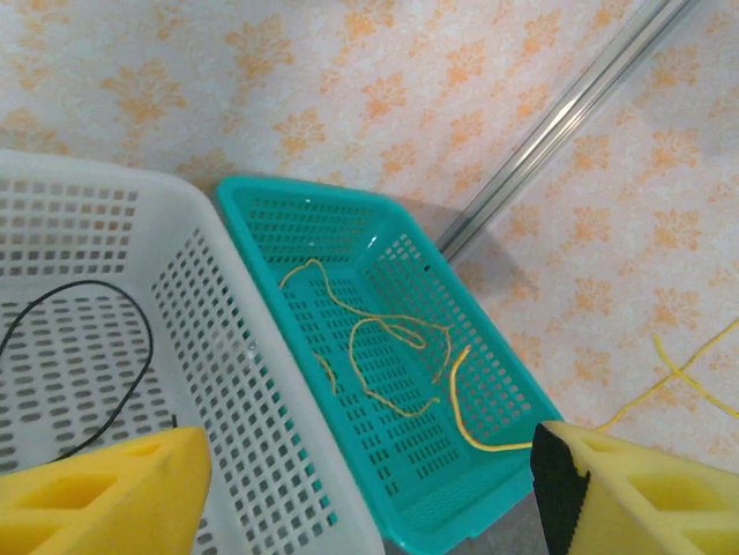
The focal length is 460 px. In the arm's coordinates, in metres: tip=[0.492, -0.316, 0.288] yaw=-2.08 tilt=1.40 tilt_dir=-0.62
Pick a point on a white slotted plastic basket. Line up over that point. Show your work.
White slotted plastic basket: at (142, 231)
Going straight down, the gripper lands: below the picture
Error right in the picture: about -0.100 m
Error up in the picture: about 0.269 m
Picture right, in the arm's axes = (cos(yaw), sin(yaw)) = (cos(-2.08), sin(-2.08)) = (-0.487, -0.873)
Picture up, in the arm's axes = (-sin(yaw), cos(yaw)) = (0.873, -0.487)
Move = error right * picture right + error up * picture up = -0.100 * (-0.487, -0.873) + 0.269 * (0.873, -0.487) = (0.284, -0.044) m
Goal = tip + move = (0.492, -0.316) + (0.284, -0.044) = (0.776, -0.360) m
Distance to move = sqrt(0.284^2 + (-0.044)^2) = 0.287 m
Lined up before the move (within 0.02 m)? 0.287 >= 0.02, so no
